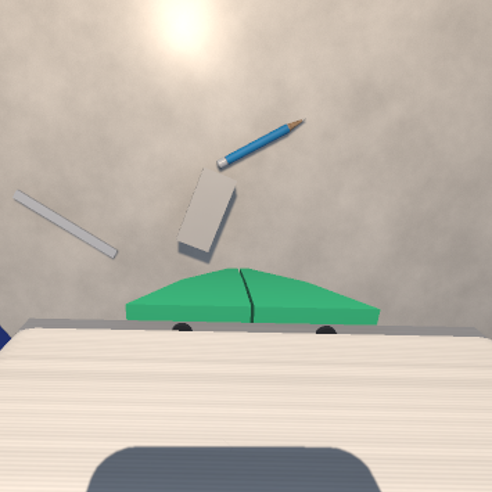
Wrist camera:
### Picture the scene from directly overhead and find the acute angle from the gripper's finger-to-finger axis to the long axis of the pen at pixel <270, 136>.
28 degrees

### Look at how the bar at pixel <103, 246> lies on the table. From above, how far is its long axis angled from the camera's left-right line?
35 degrees

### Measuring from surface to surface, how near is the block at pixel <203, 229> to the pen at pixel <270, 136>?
4 millimeters

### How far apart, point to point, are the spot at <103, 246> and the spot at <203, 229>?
95 millimeters

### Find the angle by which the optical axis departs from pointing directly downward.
15 degrees

